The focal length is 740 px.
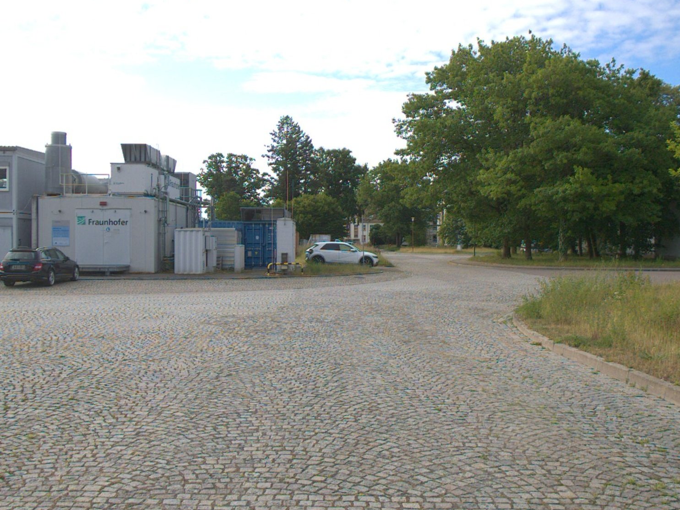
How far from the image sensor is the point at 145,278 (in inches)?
1307

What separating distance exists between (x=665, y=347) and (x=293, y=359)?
5.28m

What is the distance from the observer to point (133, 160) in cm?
3695

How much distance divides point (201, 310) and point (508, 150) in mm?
43367

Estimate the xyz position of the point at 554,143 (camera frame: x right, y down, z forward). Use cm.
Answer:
(1339, -666, 4625)

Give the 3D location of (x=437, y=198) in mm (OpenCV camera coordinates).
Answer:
(8085, -4485, 61288)

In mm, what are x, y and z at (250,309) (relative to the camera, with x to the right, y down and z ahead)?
(-2116, 1235, 17477)

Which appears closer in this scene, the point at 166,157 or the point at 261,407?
the point at 261,407

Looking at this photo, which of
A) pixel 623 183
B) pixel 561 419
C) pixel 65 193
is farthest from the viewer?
pixel 623 183

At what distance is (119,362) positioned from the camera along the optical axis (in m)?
9.61

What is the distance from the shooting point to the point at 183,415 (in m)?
6.90

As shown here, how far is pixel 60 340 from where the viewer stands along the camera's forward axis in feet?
37.7

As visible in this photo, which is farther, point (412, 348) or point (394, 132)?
point (394, 132)

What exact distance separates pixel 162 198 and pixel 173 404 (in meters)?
30.0

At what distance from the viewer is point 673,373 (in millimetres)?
8817

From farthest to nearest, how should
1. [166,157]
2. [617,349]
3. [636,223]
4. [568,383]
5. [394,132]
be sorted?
[394,132], [636,223], [166,157], [617,349], [568,383]

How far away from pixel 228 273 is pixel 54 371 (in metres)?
27.5

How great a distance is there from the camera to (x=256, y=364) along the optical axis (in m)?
9.78

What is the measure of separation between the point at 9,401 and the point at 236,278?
27295 mm

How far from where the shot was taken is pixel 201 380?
8609 mm

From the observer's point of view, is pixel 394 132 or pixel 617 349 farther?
pixel 394 132

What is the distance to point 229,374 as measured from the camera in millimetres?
8912

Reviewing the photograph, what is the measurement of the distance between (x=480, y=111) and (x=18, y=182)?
107 ft
